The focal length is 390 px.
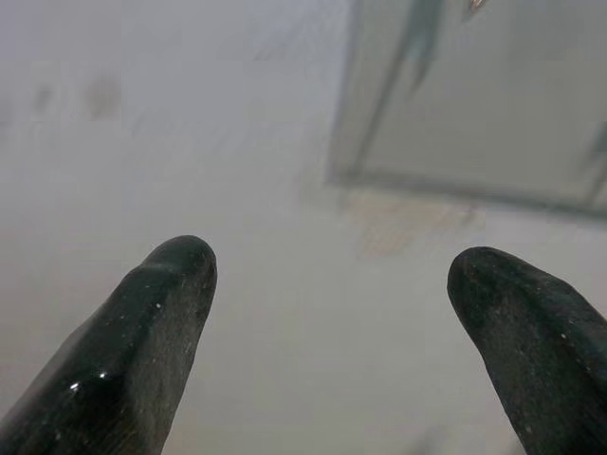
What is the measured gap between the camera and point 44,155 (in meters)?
0.251

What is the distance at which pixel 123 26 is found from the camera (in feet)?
0.702

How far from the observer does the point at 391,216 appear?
0.818 ft

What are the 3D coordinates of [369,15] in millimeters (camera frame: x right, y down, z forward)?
(32, -110, 201)

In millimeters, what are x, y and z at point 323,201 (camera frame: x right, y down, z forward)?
(11, -16, 249)

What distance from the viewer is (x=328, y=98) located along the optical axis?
221 millimetres

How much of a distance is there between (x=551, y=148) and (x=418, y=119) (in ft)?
0.256

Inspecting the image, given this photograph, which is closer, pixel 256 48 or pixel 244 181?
pixel 256 48

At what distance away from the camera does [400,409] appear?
12.60 inches

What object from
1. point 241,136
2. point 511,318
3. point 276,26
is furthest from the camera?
point 241,136

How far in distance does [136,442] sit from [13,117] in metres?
0.260

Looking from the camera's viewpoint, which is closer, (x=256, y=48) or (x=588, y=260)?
(x=256, y=48)

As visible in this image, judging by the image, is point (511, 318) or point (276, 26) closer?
point (511, 318)

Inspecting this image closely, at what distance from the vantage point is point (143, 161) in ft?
0.812

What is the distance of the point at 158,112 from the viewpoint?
0.233 metres

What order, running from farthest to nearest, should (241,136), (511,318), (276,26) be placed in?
(241,136), (276,26), (511,318)

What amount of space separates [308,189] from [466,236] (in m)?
0.107

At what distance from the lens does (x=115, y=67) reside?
224mm

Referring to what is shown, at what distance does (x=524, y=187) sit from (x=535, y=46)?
78 mm

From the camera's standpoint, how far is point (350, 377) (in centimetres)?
31.1

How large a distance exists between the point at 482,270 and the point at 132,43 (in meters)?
0.222

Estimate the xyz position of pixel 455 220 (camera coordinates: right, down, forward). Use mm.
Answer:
(95, -4, 246)

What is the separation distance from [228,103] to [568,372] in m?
0.211
